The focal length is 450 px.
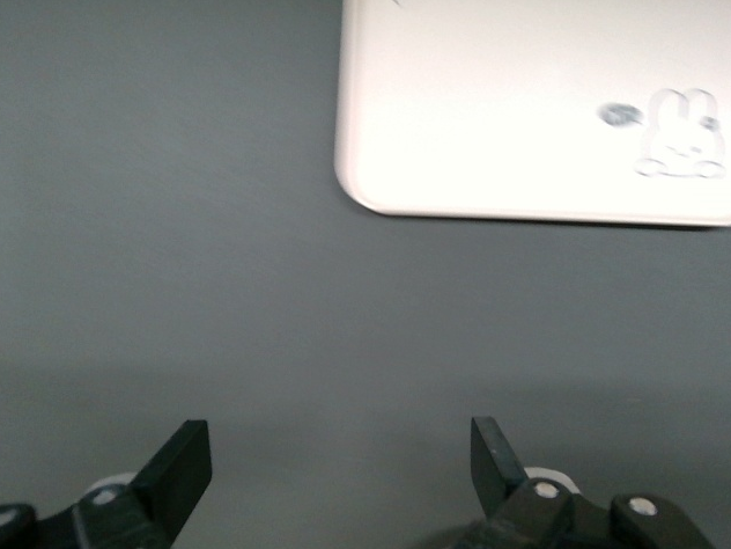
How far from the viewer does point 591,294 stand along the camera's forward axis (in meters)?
0.325

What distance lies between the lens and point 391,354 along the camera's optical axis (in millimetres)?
338

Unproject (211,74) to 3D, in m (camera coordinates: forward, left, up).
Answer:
(0.348, 0.120, 0.155)

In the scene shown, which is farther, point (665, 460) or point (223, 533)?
point (223, 533)

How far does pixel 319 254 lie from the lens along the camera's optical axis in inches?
13.47

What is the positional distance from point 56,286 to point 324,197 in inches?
9.04

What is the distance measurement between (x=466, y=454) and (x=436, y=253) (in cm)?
15.3

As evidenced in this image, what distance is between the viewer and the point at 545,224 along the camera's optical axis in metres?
0.328

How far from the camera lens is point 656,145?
12.48 inches

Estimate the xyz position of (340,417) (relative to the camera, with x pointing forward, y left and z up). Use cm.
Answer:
(34.2, 1.9, -10.9)

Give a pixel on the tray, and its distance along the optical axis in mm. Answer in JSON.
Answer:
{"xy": [540, 100], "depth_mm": 324}

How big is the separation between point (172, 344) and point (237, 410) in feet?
0.239

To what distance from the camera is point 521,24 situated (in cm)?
32.5

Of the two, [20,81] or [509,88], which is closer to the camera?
[509,88]

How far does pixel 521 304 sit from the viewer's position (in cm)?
33.0

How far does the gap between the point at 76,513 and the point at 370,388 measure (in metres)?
0.251

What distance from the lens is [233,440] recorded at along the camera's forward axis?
13.76 inches
